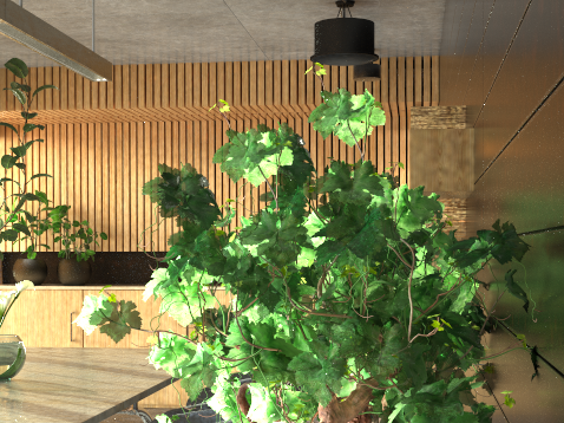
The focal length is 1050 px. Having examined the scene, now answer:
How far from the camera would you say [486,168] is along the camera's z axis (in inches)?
129

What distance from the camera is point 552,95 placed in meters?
1.68

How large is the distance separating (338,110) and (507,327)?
2.69ft

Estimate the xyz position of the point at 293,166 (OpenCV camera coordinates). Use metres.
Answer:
(0.02, -0.09, 2.06)

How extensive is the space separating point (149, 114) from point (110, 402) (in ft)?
21.1

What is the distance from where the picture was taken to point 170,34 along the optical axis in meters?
9.07

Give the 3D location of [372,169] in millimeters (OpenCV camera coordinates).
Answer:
(158, -73, 1837)

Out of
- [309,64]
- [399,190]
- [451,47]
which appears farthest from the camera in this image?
[309,64]

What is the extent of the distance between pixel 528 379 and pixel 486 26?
5.09 feet

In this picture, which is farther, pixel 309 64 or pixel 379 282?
pixel 309 64

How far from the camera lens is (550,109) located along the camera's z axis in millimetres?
1711

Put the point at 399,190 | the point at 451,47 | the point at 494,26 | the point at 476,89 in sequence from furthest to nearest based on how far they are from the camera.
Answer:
the point at 451,47
the point at 476,89
the point at 494,26
the point at 399,190

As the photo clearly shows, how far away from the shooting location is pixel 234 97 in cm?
1032

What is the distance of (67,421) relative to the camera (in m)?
4.27

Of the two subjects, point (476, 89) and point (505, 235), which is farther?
point (476, 89)

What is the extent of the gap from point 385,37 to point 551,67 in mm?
7640

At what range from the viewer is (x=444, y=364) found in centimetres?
177

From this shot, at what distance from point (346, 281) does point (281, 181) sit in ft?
0.77

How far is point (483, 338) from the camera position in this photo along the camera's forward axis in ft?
11.2

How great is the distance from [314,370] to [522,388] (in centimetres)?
62

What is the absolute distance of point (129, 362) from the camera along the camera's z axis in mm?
6603

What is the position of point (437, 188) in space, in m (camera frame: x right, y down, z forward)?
(0.59, -0.09, 4.01)
